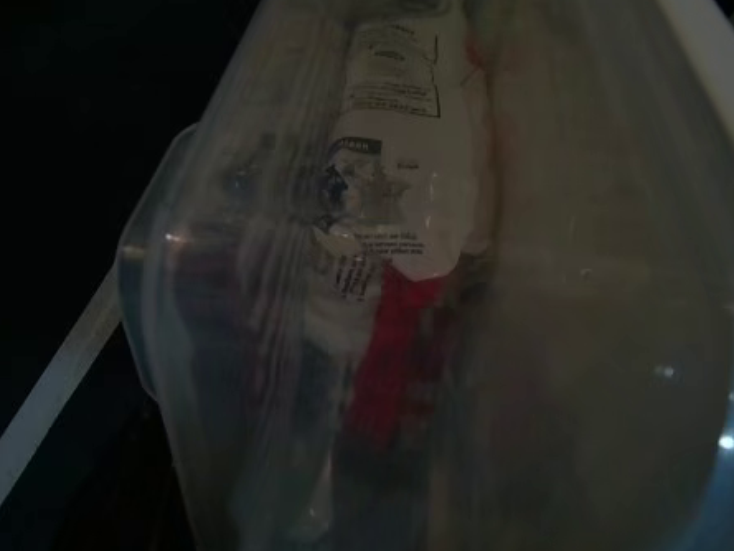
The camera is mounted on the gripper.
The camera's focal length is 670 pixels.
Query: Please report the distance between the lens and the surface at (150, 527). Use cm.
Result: The camera is 6.7 centimetres from the surface at (150, 527).
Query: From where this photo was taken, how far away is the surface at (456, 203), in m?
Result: It's about 0.165 metres away.
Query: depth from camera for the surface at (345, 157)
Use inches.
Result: Looks like 6.5 inches.
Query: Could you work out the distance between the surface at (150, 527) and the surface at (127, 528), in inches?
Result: About 0.1 inches.
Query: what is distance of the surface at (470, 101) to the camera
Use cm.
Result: I'd say 19.4 centimetres.
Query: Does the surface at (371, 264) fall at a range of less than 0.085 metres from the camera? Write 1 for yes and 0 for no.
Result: 0
